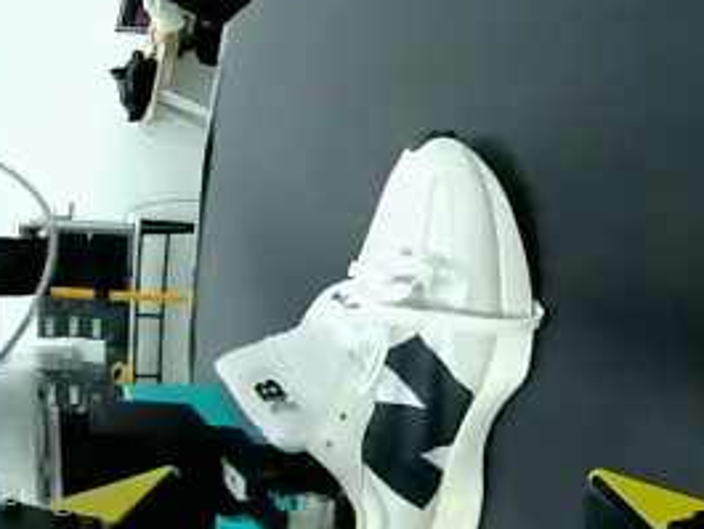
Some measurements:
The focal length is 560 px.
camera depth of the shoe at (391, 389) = 11in
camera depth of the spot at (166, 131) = 122in
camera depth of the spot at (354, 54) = 21in
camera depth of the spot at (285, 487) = 11in
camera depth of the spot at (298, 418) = 11in
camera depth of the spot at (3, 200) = 109in
